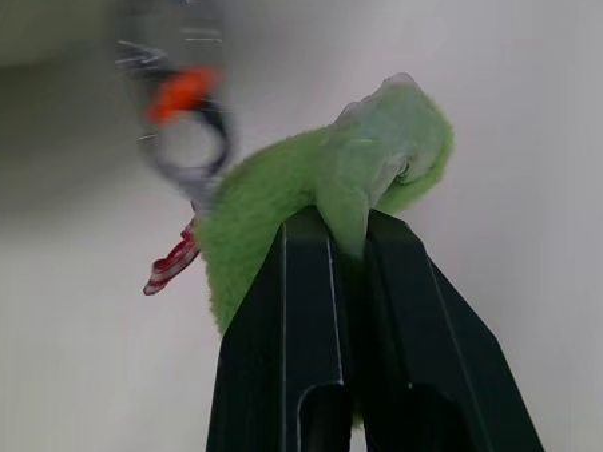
I'm trying to figure out if the spot at column 219, row 237 or the spot at column 252, row 326 is closer to the camera. Which?
the spot at column 252, row 326
The spot at column 302, row 222: more than 140 millimetres from the lens or not?
no
Out of the spot at column 229, row 228 and the spot at column 321, row 240, which is closer in?
the spot at column 321, row 240
